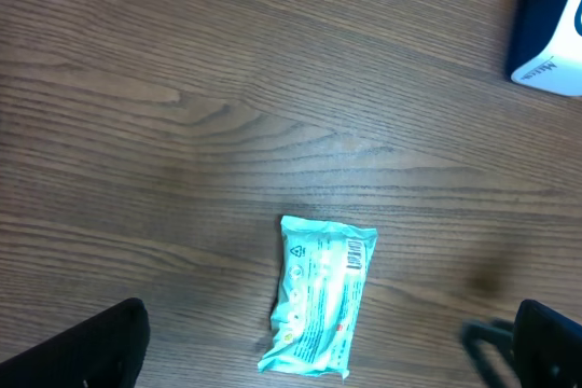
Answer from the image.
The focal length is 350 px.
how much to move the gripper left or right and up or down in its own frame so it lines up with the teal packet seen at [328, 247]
right by 0.2 cm, down by 9.2 cm
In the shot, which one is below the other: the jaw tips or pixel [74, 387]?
pixel [74, 387]
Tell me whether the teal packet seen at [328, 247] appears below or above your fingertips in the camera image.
above
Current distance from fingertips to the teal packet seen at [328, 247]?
19.2 cm
